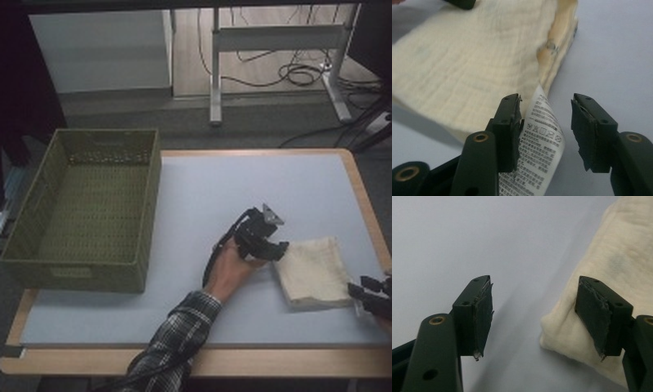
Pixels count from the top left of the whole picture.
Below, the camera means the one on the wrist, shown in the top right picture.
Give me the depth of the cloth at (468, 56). 186 millimeters.
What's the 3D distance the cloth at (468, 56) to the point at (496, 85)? Around 48 millimeters.
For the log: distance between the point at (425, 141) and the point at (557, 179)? About 103 millimeters apart.
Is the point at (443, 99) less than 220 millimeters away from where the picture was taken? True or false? true
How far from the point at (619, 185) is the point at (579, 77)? ~102 millimeters
